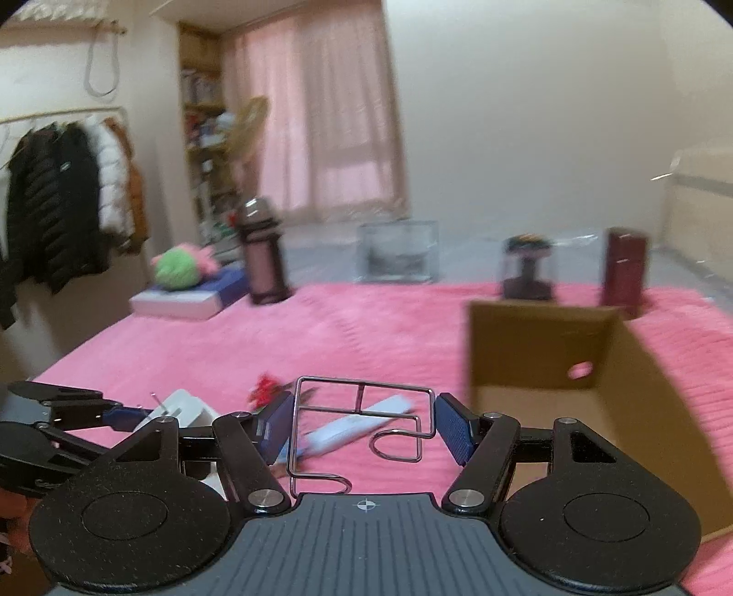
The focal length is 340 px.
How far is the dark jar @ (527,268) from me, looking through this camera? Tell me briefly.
The dark jar @ (527,268) lies at roughly 641 millimetres from the camera.
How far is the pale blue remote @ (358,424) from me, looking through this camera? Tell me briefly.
The pale blue remote @ (358,424) lies at roughly 420 millimetres from the camera.
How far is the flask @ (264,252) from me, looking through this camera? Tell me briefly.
The flask @ (264,252) lies at roughly 867 millimetres from the camera.
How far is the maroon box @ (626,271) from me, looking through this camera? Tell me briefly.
The maroon box @ (626,271) lies at roughly 574 millimetres from the camera.
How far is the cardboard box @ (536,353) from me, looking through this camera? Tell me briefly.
The cardboard box @ (536,353) lies at roughly 414 millimetres from the camera.
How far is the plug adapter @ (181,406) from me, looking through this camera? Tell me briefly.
The plug adapter @ (181,406) lies at roughly 192 millimetres from the camera.
